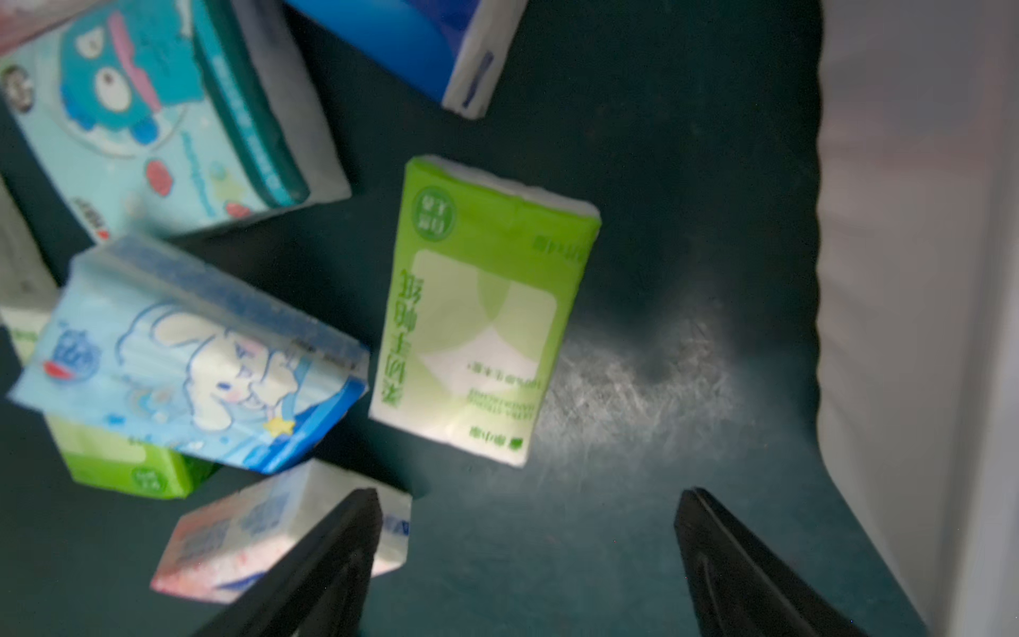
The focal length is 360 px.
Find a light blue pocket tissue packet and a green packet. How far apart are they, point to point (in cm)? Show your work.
Light blue pocket tissue packet: pixel (175, 359), depth ~ 10.1 cm
Green packet: pixel (493, 240), depth ~ 9.1 cm
Difference across the image ~ 9.6 cm
Depth difference = 10.1 - 9.1 = 1.0 cm
Distance = sqrt(difference across the image**2 + depth difference**2) = sqrt(9.6**2 + 1.0**2) = 9.7 cm
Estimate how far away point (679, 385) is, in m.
0.126
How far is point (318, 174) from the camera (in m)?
0.108
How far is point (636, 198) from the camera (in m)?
0.111
